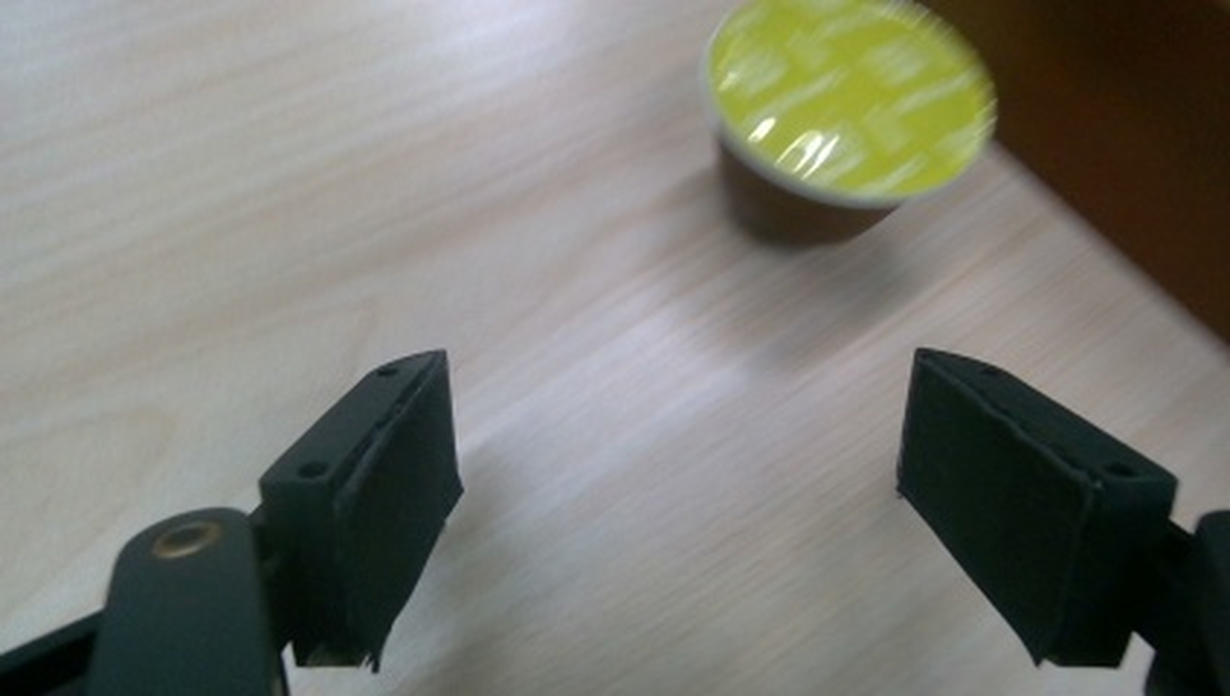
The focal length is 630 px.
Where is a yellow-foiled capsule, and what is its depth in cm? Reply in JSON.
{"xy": [848, 94], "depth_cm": 11.7}
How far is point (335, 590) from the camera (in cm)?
6.7
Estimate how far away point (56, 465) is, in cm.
11.9
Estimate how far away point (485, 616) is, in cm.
11.3
